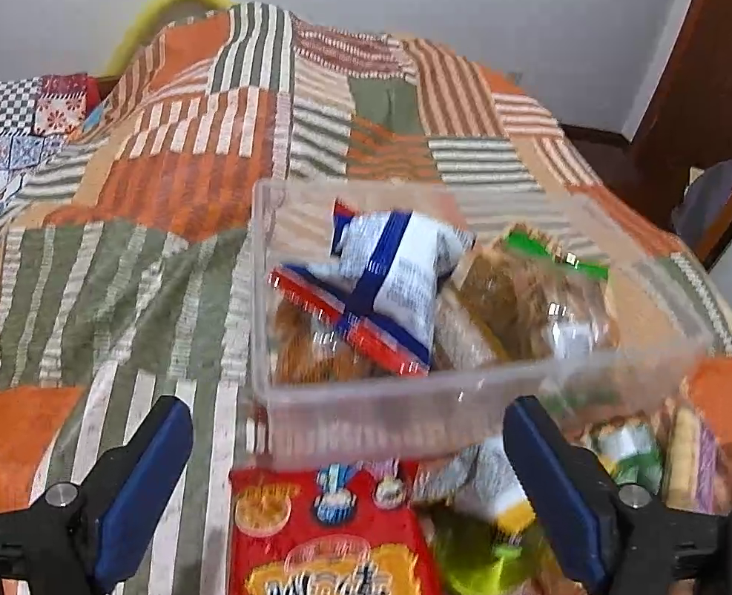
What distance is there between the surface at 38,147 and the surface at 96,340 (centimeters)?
That's roughly 67.0 centimeters.
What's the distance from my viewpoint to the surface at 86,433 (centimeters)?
Roughly 18.8 centimeters from the viewpoint.
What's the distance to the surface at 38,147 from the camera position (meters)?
I'd estimate 0.639 meters.
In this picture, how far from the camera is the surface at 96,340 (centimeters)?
22.8 centimeters or so.
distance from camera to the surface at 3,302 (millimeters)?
Approximately 245 millimeters.
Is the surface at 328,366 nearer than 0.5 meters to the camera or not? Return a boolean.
true
